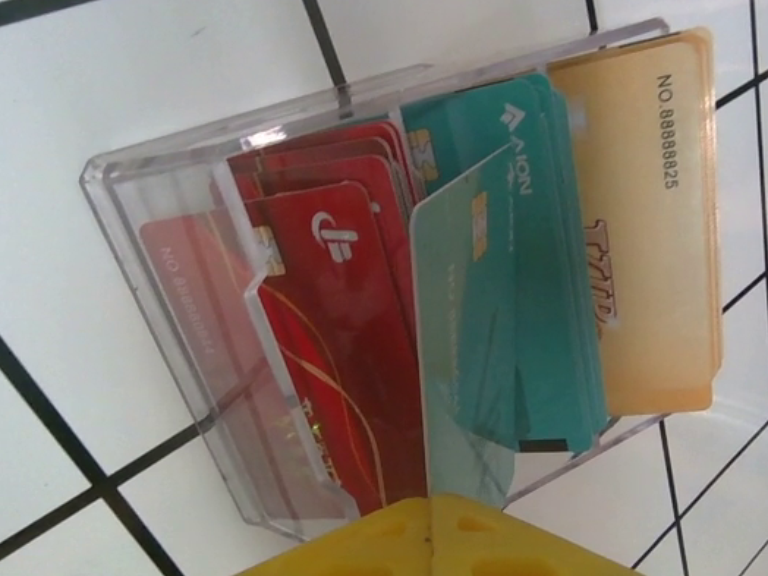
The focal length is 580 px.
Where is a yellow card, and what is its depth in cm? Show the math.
Pixel: (654, 222)
Endpoints: (628, 46), (691, 411)
Size in pixels = √((691 - 628)² + (411 - 46)²) = 370 px
Real size ≈ 9.3 cm
Depth = focal length × real size / size in pixels = 580 × 9.3 / 370 = 14.6 cm
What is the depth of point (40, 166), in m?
0.120
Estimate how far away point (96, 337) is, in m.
0.133
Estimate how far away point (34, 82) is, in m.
0.116
